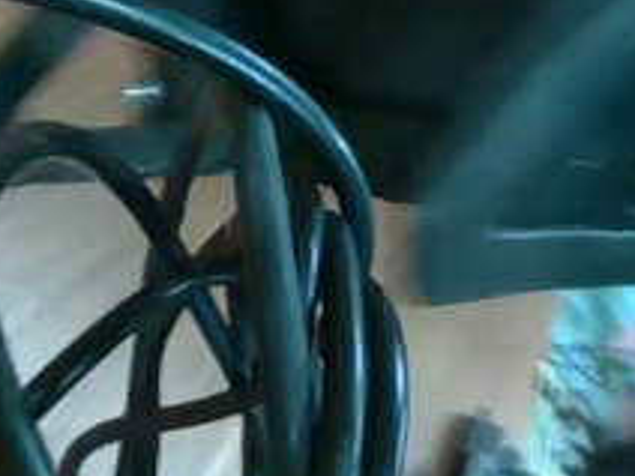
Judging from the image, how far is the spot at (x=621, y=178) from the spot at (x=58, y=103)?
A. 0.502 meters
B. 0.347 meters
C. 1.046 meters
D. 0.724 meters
B
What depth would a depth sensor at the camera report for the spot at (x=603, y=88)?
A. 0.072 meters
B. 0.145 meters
B
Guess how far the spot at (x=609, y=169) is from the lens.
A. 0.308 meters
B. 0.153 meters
B
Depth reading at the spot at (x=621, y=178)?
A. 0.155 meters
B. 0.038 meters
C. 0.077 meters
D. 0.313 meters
A
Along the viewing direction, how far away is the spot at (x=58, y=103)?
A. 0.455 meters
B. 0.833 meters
A
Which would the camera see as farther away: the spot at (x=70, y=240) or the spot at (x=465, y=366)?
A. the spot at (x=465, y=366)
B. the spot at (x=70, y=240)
A
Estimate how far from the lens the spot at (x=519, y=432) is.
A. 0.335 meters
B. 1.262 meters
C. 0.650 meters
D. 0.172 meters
C
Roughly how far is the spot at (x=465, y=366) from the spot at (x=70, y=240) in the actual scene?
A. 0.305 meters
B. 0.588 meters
A
